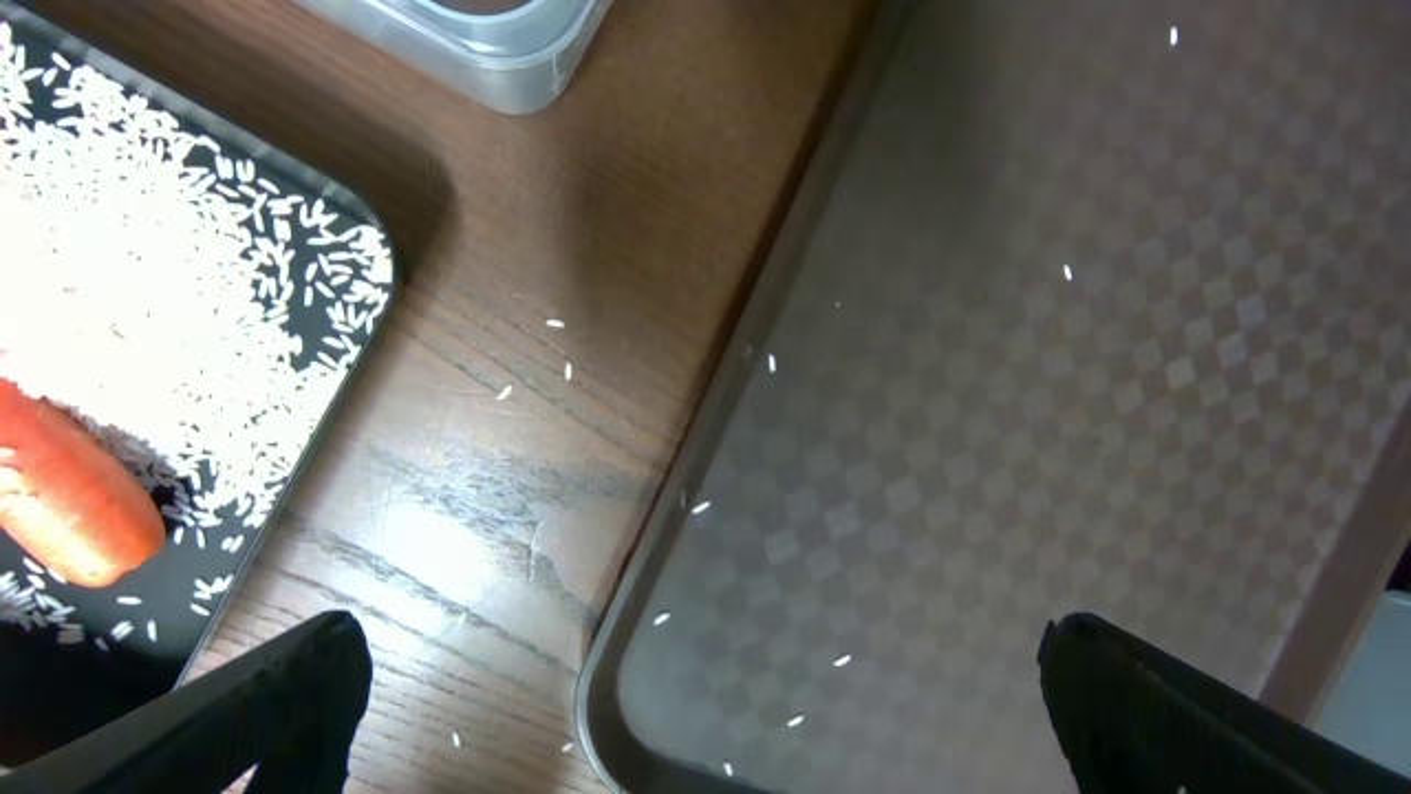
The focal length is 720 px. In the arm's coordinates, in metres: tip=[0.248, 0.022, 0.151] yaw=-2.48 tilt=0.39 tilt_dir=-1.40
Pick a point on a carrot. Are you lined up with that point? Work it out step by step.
Carrot: at (78, 508)
Where the gripper would land: (621, 444)
Gap right in the image ≈ -0.157 m
Gap up in the image ≈ -0.012 m
Image right, in the arm's axes = (cos(yaw), sin(yaw)) = (cos(-2.48), sin(-2.48)) = (-0.789, -0.614)
Image up, in the arm's axes = (-sin(yaw), cos(yaw)) = (0.614, -0.789)
Move = gap right × image right + gap up × image up = -0.157 × (-0.789, -0.614) + (-0.012) × (0.614, -0.789) = (0.117, 0.106) m
New position = tip + move = (0.248, 0.022) + (0.117, 0.106) = (0.365, 0.128) m
Distance to move = √(0.117² + 0.106²) = 0.158 m
Lined up (within 0.02 m)? 0.158 ≥ 0.02, so no
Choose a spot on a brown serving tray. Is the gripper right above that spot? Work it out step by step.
Brown serving tray: at (1059, 486)
Where the gripper would land: (621, 444)
Gap right in the image ≈ 0.171 m
Gap up in the image ≈ -0.020 m
Image right, in the arm's axes = (cos(yaw), sin(yaw)) = (cos(-2.48), sin(-2.48)) = (-0.789, -0.614)
Image up, in the arm's axes = (-sin(yaw), cos(yaw)) = (0.614, -0.789)
Move = gap right × image right + gap up × image up = 0.171 × (-0.789, -0.614) + (-0.020) × (0.614, -0.789) = (-0.147, -0.089) m
New position = tip + move = (0.248, 0.022) + (-0.147, -0.089) = (0.101, -0.067) m
Distance to move = √((-0.147)² + (-0.089)²) = 0.172 m
Lined up (within 0.02 m)? 0.172 ≥ 0.02, so no
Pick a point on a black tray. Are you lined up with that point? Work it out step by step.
Black tray: at (267, 336)
Where the gripper would land: (621, 444)
Gap right in the image ≈ -0.110 m
Gap up in the image ≈ 0.038 m
Image right, in the arm's axes = (cos(yaw), sin(yaw)) = (cos(-2.48), sin(-2.48)) = (-0.789, -0.614)
Image up, in the arm's axes = (-sin(yaw), cos(yaw)) = (0.614, -0.789)
Move = gap right × image right + gap up × image up = -0.110 × (-0.789, -0.614) + 0.038 × (0.614, -0.789) = (0.110, 0.038) m
New position = tip + move = (0.248, 0.022) + (0.110, 0.038) = (0.358, 0.060) m
Distance to move = √(0.110² + 0.038²) = 0.116 m
Lined up (within 0.02 m)? 0.116 ≥ 0.02, so no
